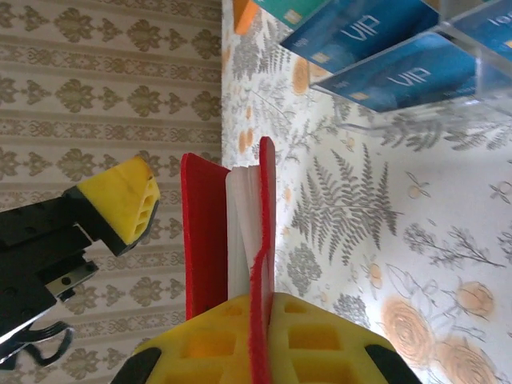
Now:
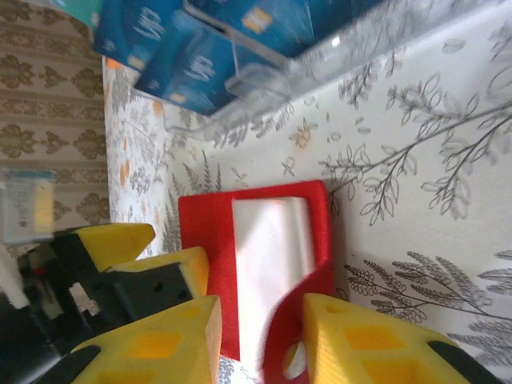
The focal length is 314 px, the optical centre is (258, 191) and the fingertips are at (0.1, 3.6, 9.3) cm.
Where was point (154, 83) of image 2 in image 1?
[343, 83]
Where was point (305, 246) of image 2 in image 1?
out of view
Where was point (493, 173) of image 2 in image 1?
out of view
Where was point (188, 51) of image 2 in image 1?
[409, 62]
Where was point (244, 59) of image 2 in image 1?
[487, 78]
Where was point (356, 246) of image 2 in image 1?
out of view
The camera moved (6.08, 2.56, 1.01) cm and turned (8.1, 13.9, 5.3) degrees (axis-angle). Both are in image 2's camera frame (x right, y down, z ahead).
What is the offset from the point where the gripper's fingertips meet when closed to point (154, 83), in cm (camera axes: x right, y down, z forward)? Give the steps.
Match in image 1: (343, 83)
Lens distortion: small
With the camera's turn undone = (343, 83) rotated by (-8.1, -13.9, -5.3) degrees = (256, 130)
Disparity in x = 256 - 154 = 102 px
Pixels from centre = 256 - 258 = -2 px
Depth = (focal length * move right - pixels from centre * move ahead) / disparity = (314 * 6.08 - (-2) * 1.01) / 102 = (1909.12 - (-2.02)) / 102 = 1911.14 / 102 = 18.7 cm
Right of the camera = (x - centre x) * depth / focal length = (154 - 258) * 18.7 / 314 = -6.2 cm
Down from the camera = (y - centre y) * depth / focal length = (83 - 191) * 18.7 / 314 = -6.4 cm
From the fingertips = (right, down, depth) - fingertips = (-6.2, -6.4, 18.7) - (0.1, 3.6, 9.3) = (-6.3, -10.0, 9.4) cm
Would the fingertips close on that exact spot? no
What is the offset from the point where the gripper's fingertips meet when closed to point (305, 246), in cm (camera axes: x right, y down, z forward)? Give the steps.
Match in image 1: out of view, so can't triangulate
Depth by eye: about 13.5 cm
Right of the camera = (x - centre x) * depth / focal length = (305 - 258) * 13.5 / 314 = 2.0 cm
Down from the camera = (y - centre y) * depth / focal length = (246 - 191) * 13.5 / 314 = 2.4 cm
From the fingertips = (right, down, depth) - fingertips = (2.0, 2.4, 13.5) - (0.1, 3.6, 9.3) = (1.9, -1.2, 4.2) cm
Would the fingertips close on that exact spot? no
